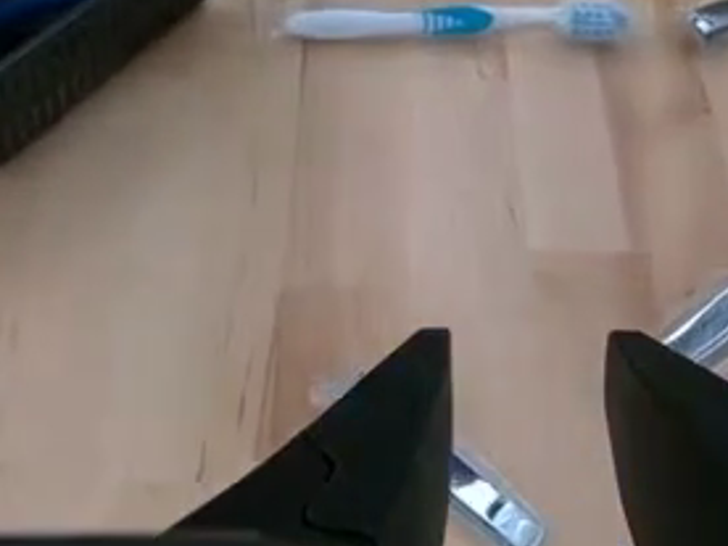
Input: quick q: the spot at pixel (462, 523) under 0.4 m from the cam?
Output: Yes
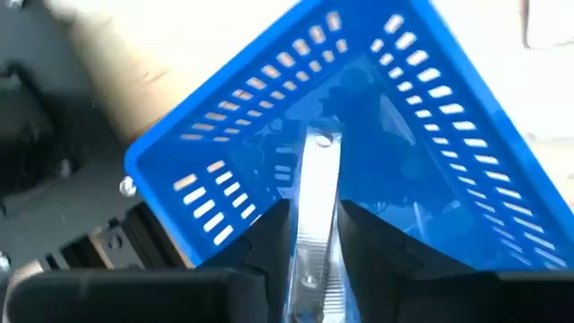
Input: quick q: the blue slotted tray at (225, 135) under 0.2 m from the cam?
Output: Yes
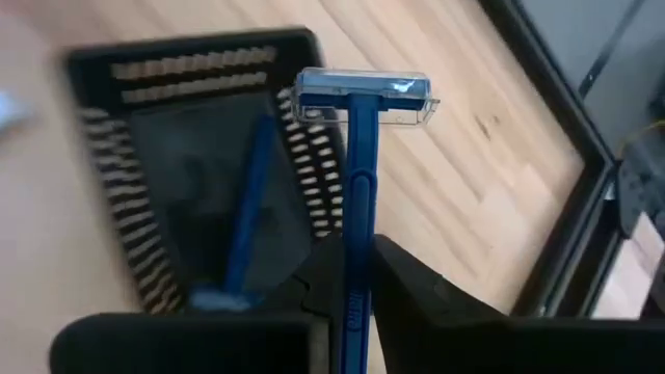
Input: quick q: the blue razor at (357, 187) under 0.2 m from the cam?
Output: Yes
